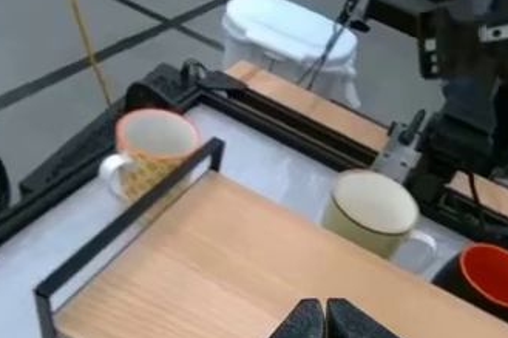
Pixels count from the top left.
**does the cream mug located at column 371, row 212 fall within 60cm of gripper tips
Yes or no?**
yes

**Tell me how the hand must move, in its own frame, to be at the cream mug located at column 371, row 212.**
right: 8.2cm, then down: 10.0cm, then forward: 39.8cm

